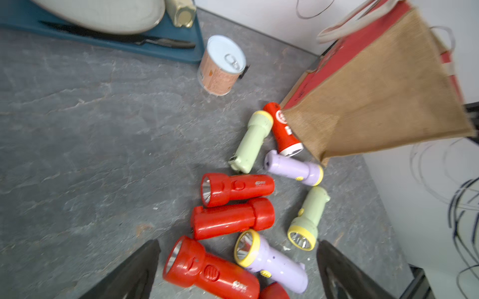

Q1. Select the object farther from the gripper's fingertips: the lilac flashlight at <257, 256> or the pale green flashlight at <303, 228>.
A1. pale green flashlight

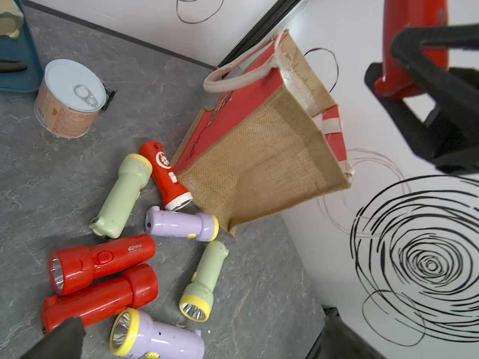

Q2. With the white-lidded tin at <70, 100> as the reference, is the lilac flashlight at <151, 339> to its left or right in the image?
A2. right

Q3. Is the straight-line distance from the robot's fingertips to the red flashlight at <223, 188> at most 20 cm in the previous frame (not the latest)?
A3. Yes.

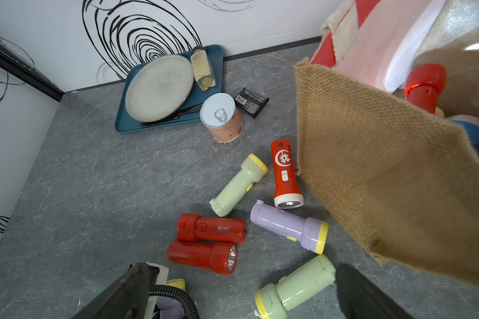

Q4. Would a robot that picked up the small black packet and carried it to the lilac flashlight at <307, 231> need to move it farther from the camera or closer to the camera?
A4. closer

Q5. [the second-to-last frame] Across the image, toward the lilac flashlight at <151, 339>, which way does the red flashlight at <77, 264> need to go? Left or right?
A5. right

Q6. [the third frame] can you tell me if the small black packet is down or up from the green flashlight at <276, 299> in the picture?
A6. up

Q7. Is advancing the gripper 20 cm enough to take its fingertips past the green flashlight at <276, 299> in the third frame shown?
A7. Yes.

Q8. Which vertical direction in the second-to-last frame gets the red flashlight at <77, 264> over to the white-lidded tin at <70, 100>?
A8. up

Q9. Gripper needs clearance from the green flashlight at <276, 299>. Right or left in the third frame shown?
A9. left

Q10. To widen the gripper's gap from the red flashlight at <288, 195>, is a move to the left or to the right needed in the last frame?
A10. left

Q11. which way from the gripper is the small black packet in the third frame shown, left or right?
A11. right

